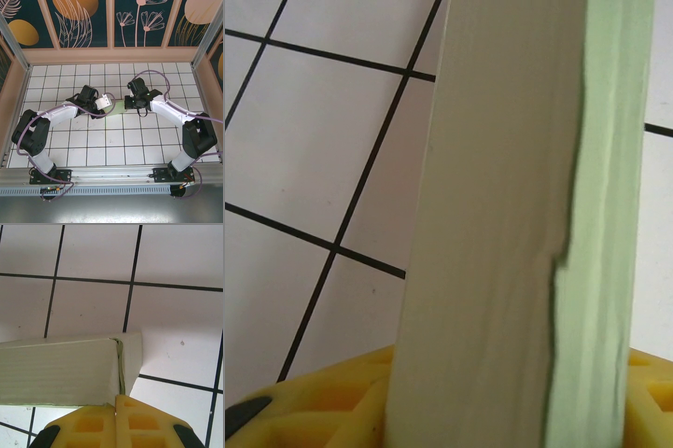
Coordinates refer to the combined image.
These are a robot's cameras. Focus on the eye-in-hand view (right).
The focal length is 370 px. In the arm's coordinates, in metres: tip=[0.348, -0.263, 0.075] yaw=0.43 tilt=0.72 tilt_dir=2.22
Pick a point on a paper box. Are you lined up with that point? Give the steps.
Paper box: pixel (504, 187)
Where the gripper would land if lowered straight down: (508, 360)
Offset right in the image ~ 0.007 m
Offset up in the image ~ 0.032 m
Image right, in the arm's axes = (cos(yaw), sin(yaw)) = (cos(0.43), sin(0.43)) = (0.909, 0.417)
Image up, in the arm's axes = (-sin(yaw), cos(yaw)) = (-0.417, 0.909)
Move = offset right * image right + offset up * image up = 0.007 * (0.909, 0.417) + 0.032 * (-0.417, 0.909) = (-0.007, 0.032) m
New position = tip + move = (0.348, -0.263) + (-0.007, 0.032) = (0.341, -0.231) m
Length of the move = sqrt((-0.007)**2 + 0.032**2) = 0.033 m
Lined up (within 0.02 m)? 0.033 >= 0.02, so no
